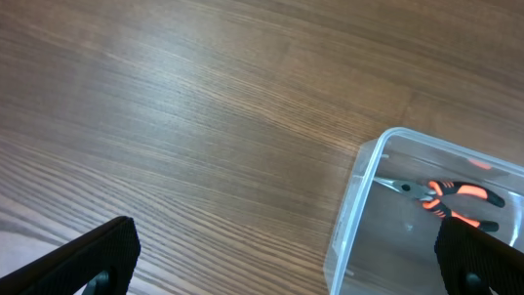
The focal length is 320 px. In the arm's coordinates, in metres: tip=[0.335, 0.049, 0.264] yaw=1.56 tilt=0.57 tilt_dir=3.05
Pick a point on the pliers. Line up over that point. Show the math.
Pliers: pixel (427, 192)
Going straight down, the gripper lands at: (277, 175)
Gap right in the image ≈ 0.180 m
Gap up in the image ≈ -0.019 m
Image right, in the arm's axes = (cos(yaw), sin(yaw)) = (cos(1.56), sin(1.56)) = (0.011, 1.000)
Image up, in the arm's axes = (-sin(yaw), cos(yaw)) = (-1.000, 0.011)
Move = gap right * image right + gap up * image up = 0.180 * (0.011, 1.000) + (-0.019) * (-1.000, 0.011) = (0.021, 0.180) m
New position = tip + move = (0.335, 0.049) + (0.021, 0.180) = (0.356, 0.229) m
Distance to move = sqrt(0.021^2 + 0.180^2) = 0.181 m
Lined up before moving (within 0.02 m)? 0.181 >= 0.02, so no
